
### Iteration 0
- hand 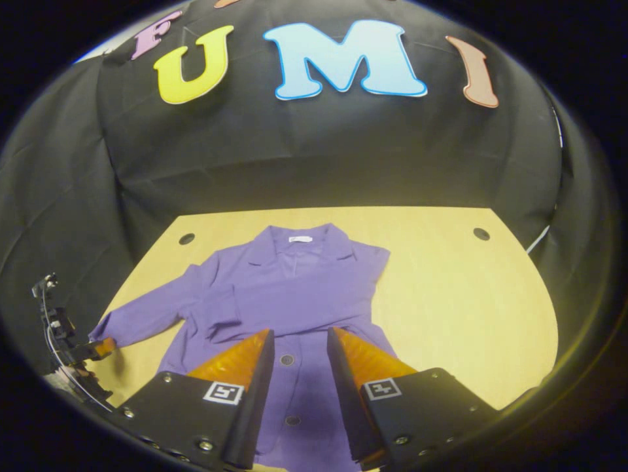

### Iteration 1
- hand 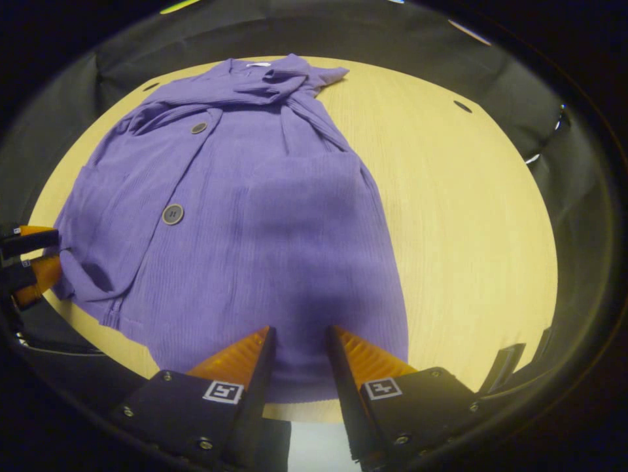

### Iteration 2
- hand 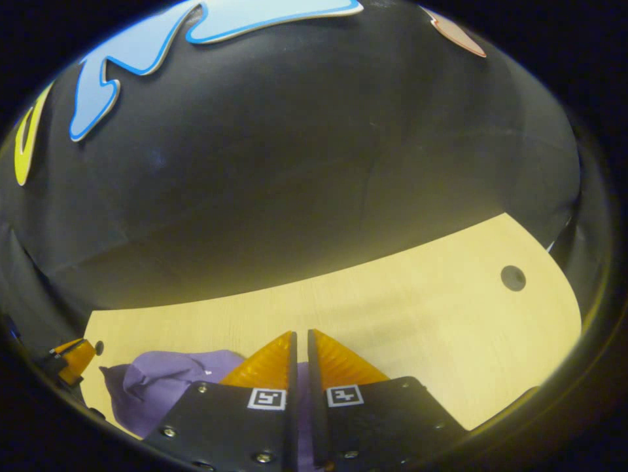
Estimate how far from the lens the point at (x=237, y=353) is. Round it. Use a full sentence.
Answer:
Relative to the camera, the point at (x=237, y=353) sits at a depth of 23 centimeters.
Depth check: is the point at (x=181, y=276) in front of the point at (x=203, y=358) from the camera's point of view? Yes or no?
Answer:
No
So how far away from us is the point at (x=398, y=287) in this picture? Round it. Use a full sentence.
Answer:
The z-distance from the camera to the point at (x=398, y=287) is 28 centimeters.
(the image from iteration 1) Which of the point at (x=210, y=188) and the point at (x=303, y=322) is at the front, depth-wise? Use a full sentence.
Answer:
Between the point at (x=210, y=188) and the point at (x=303, y=322), the one closer to the camera is the point at (x=303, y=322).
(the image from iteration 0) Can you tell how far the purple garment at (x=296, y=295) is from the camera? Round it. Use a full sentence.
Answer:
The distance from the camera to the purple garment at (x=296, y=295) is 34 centimeters.
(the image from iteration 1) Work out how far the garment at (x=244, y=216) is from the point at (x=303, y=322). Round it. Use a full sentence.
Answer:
The estimated distance from the point at (x=303, y=322) to the garment at (x=244, y=216) is 10 centimeters.
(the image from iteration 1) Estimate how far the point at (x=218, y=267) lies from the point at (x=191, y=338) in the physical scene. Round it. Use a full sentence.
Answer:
The straight-line distance between the point at (x=191, y=338) and the point at (x=218, y=267) is 6 centimeters.
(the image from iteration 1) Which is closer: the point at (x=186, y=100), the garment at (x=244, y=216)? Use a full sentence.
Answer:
Between the point at (x=186, y=100) and the garment at (x=244, y=216), the one closer to the camera is the garment at (x=244, y=216).
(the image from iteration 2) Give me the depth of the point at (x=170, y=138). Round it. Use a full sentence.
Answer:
The z-distance from the camera to the point at (x=170, y=138) is 15 centimeters.
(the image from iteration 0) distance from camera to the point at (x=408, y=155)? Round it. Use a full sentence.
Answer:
The point at (x=408, y=155) lies at roughly 48 centimeters from the camera.
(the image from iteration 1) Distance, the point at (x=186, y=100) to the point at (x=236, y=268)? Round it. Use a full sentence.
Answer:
distance from the point at (x=186, y=100) to the point at (x=236, y=268) is roughly 25 centimeters
